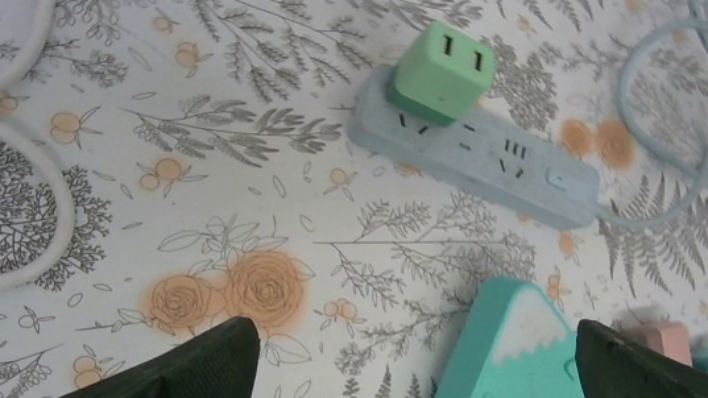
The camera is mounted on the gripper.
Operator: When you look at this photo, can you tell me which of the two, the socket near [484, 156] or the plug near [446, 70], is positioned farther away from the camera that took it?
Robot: Between the socket near [484, 156] and the plug near [446, 70], the object deeper in the scene is the socket.
